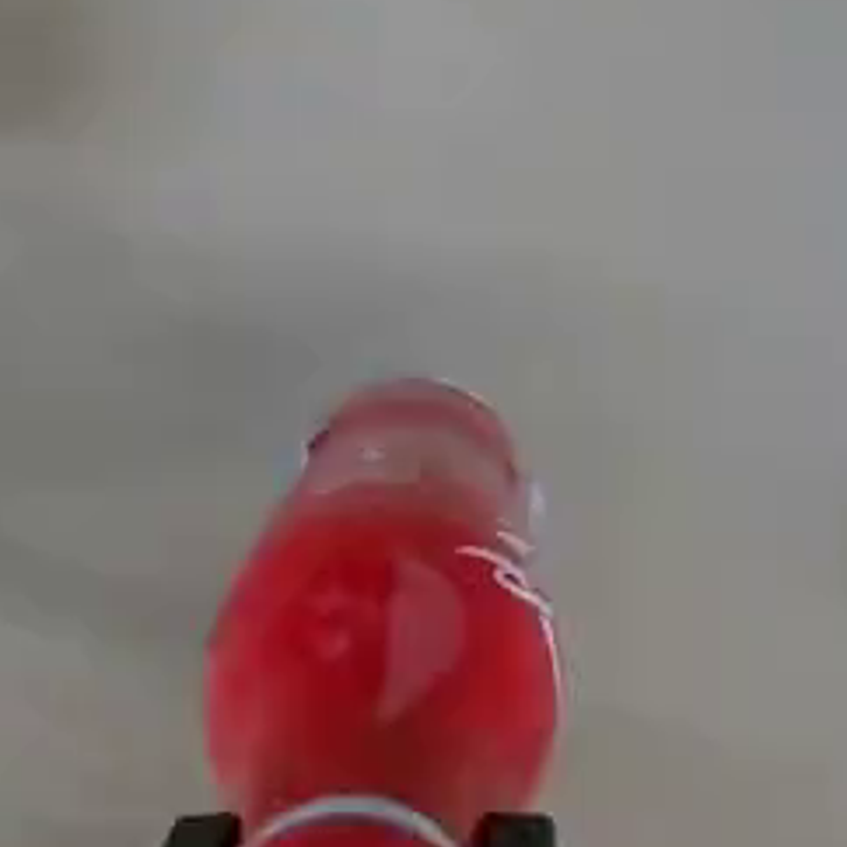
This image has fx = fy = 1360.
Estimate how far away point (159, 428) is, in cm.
54.2
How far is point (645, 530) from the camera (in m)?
0.50
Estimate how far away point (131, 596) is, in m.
0.55
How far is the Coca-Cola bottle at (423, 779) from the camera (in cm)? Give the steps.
Physical size ≈ 4.1 cm
Edge pixels: (215, 774), (540, 782)
Size in the image = √((540 - 215)² + (782 - 774)²) = 325 px
Depth = focal length · physical size / size in the image = 1360 · 4.1 / 325 = 17.2 cm
